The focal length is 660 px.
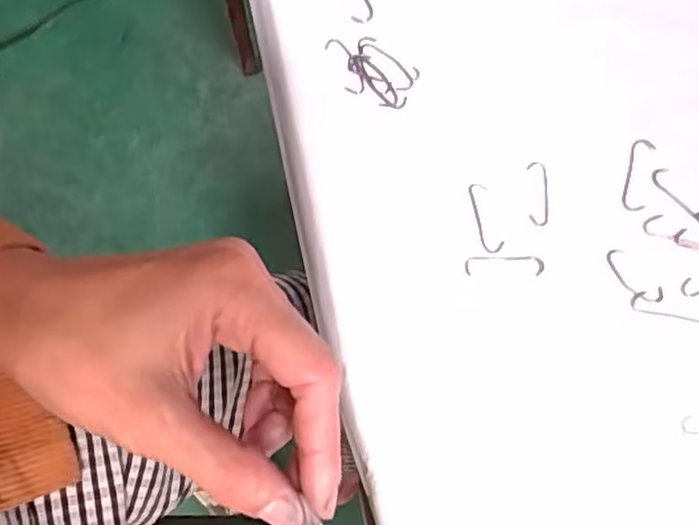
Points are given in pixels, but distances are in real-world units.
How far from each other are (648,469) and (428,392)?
0.108 metres

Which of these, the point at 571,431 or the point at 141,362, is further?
the point at 571,431

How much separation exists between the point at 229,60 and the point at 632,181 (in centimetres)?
110.8

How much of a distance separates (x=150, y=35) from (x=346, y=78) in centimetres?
113.0

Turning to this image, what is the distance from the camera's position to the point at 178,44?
1361 millimetres

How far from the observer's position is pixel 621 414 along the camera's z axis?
1.057ft

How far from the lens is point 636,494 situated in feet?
1.016

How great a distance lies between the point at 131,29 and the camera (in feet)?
4.564

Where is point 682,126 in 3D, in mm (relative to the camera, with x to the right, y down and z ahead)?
(190, -77, 379)

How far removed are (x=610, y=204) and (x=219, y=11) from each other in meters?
1.178

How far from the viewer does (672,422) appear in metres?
0.321

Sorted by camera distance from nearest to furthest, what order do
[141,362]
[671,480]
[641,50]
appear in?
[141,362] < [671,480] < [641,50]

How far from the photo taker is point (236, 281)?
0.656 feet

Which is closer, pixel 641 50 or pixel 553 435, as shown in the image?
pixel 553 435

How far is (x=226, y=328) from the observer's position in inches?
7.92

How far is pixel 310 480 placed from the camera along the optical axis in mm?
203

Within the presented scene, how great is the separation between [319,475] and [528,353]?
6.51 inches

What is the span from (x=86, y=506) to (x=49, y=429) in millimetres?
51

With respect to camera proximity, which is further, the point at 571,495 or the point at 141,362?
the point at 571,495

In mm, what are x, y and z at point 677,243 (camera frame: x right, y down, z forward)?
(176, -10, 356)

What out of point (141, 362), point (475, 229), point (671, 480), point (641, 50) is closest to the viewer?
point (141, 362)

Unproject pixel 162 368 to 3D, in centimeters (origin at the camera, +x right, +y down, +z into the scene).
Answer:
(-5.6, 3.2, 20.0)

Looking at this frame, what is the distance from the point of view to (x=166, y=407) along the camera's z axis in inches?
7.74
